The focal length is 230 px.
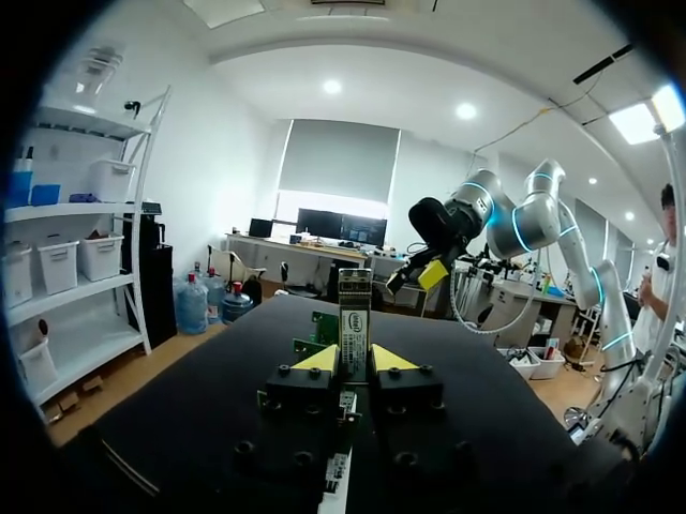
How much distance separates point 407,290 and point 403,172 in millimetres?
1625

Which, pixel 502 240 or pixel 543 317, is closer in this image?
pixel 502 240

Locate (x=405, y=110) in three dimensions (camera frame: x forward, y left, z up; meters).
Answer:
(2.250, -0.633, 1.844)

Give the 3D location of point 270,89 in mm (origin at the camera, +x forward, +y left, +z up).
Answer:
(1975, 993, 2065)

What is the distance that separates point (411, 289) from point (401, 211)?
1062mm

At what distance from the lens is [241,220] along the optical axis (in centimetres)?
280.5

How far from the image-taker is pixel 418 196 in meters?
2.925

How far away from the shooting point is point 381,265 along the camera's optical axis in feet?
9.608

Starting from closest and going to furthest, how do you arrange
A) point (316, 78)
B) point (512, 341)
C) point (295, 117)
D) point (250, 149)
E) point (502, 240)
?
point (502, 240) → point (512, 341) → point (316, 78) → point (250, 149) → point (295, 117)

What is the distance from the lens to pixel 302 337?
480 millimetres

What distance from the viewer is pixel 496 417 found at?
10.03 inches

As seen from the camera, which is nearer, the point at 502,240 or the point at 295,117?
the point at 502,240

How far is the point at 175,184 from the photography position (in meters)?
1.515

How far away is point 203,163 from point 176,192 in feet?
1.540

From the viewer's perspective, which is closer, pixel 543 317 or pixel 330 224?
pixel 543 317

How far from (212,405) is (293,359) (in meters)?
0.188

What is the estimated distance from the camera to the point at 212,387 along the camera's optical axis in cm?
25.2

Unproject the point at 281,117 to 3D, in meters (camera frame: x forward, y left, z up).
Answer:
(2.812, 1.108, 2.219)

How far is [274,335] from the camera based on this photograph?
46.1 centimetres

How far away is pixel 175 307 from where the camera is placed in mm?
1381

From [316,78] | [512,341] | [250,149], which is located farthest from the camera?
[250,149]

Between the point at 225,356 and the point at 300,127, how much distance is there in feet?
11.321

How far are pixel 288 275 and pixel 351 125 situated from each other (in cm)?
239.0
